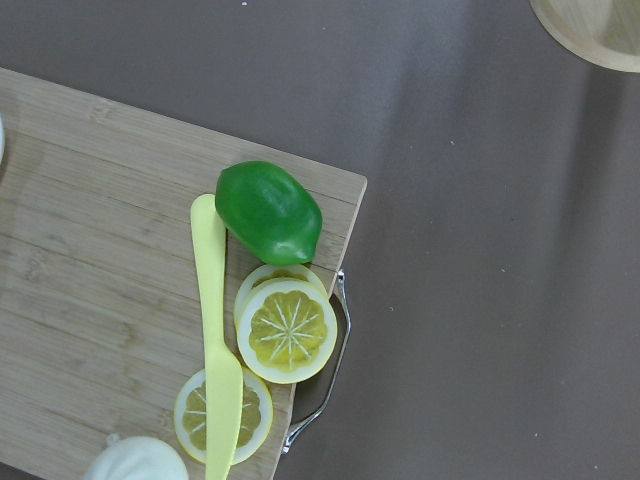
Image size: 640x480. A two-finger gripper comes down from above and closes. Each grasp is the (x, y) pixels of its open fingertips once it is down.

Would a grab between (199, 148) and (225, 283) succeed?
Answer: No

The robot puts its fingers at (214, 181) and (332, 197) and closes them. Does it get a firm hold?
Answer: Yes

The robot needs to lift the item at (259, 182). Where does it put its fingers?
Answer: [[231, 257], [312, 178]]

